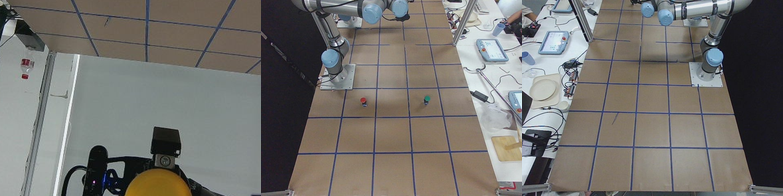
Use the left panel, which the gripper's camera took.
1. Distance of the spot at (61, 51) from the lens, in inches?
Close to 59.4 inches.
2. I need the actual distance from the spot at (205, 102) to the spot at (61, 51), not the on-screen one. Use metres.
About 1.388 metres.
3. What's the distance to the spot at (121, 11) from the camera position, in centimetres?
Roughly 100.0 centimetres from the viewpoint.
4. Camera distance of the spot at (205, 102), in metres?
About 2.492 metres.
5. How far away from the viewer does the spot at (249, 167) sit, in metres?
I'd say 2.389 metres.
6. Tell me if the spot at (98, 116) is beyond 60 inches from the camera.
Yes
